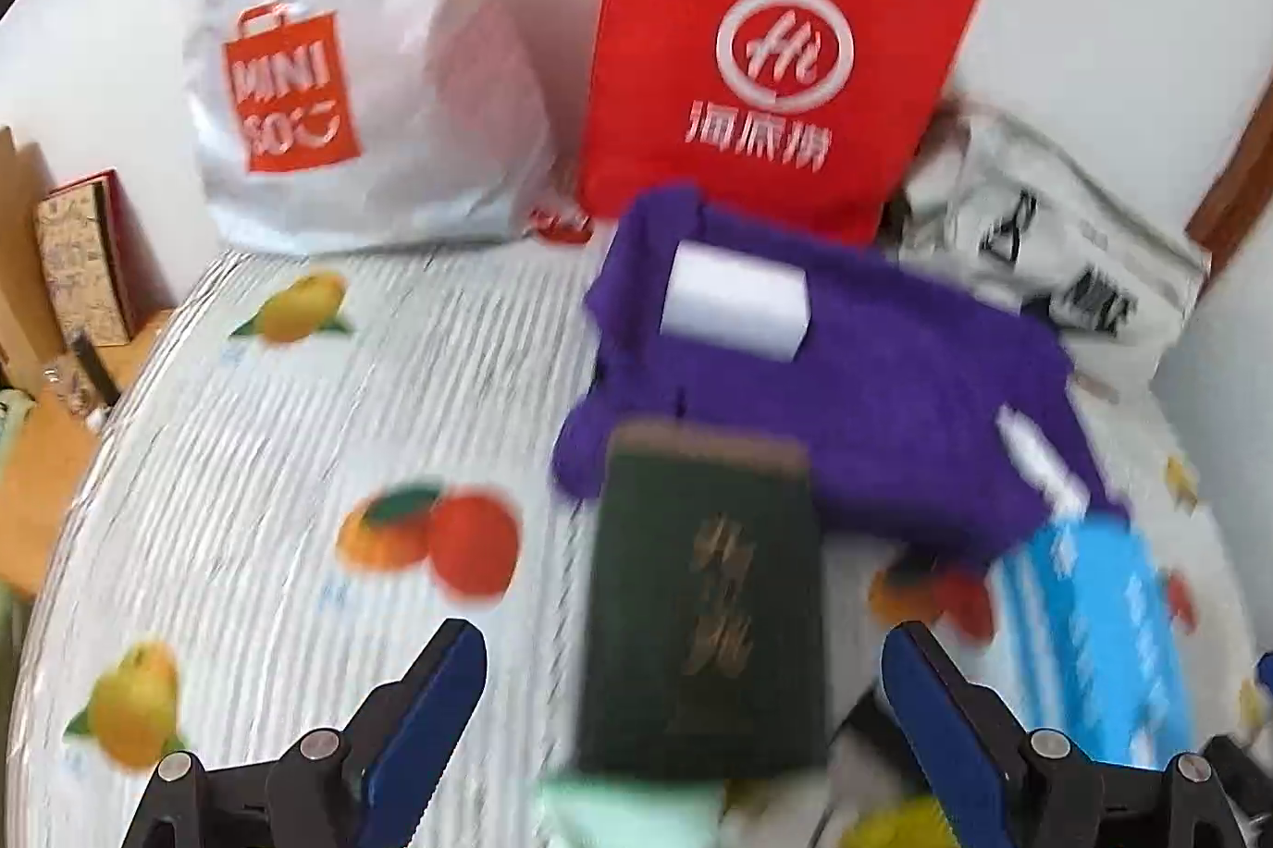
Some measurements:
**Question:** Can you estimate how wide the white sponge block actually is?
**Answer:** Maybe 0.082 meters.

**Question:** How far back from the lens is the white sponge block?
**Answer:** The white sponge block sits about 0.305 meters away.

